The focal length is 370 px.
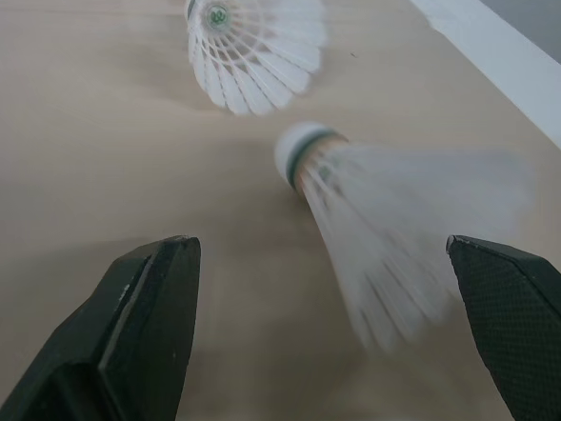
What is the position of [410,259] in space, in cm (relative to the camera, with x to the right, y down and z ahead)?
(3.6, 1.3, 10.1)

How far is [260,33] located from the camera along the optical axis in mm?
169

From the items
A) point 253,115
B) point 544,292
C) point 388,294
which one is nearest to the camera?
point 544,292

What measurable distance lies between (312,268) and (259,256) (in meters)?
0.016

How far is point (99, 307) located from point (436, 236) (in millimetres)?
86

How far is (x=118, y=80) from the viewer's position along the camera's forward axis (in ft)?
0.522

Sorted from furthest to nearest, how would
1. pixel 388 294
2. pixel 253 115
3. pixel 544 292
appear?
pixel 253 115
pixel 388 294
pixel 544 292

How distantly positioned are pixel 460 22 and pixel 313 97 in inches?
7.22

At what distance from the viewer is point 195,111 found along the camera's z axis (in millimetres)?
155

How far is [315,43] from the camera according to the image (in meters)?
0.195

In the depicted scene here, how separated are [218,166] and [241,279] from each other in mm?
48

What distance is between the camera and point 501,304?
0.076 m

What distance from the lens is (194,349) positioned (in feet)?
0.299

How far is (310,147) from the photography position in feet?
0.402

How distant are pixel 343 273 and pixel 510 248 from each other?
4.1 centimetres

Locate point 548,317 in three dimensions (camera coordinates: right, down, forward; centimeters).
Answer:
(4.6, 1.9, 6.3)

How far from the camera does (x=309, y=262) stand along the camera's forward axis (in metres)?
0.114

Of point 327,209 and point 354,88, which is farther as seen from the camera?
point 354,88

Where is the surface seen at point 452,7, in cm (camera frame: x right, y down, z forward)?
(13.8, -16.3, 29.4)

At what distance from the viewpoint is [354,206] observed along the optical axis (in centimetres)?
10.5

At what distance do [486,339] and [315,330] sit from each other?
4.1 cm

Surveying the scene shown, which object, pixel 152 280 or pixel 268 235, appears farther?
pixel 268 235

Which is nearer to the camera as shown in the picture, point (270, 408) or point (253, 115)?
point (270, 408)
